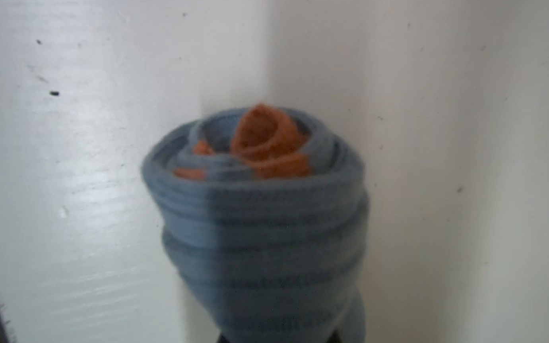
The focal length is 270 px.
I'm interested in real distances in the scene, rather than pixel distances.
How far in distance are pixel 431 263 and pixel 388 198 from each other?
58 mm

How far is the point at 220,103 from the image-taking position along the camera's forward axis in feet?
0.339

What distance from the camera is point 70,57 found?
85 millimetres

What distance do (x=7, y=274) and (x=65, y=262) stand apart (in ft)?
0.060

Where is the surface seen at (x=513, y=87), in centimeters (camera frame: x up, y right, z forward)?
(4.4, 13.3, 14.5)

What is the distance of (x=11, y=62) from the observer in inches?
3.22

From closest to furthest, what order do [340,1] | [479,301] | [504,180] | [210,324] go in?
[340,1] < [210,324] < [504,180] < [479,301]

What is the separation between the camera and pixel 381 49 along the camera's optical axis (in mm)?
115

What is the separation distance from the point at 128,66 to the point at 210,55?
28mm

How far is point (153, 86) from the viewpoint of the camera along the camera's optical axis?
0.095 meters

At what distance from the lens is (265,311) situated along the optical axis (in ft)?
0.228

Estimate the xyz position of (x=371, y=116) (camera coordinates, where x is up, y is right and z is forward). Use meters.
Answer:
(0.025, 0.045, 0.124)

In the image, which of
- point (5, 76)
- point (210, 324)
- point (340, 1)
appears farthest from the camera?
point (210, 324)

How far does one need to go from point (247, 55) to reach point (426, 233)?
13.6 cm

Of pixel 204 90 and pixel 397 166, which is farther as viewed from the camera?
pixel 397 166

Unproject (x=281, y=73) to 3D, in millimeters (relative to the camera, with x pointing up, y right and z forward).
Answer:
(38, 3, 106)

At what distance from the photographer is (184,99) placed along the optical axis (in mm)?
99

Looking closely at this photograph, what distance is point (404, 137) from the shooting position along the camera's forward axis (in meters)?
0.133

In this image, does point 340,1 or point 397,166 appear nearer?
point 340,1

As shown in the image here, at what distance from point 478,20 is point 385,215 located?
0.102 meters

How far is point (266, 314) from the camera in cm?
7.0

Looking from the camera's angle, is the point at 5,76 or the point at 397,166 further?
the point at 397,166

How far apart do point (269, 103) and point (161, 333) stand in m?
0.108
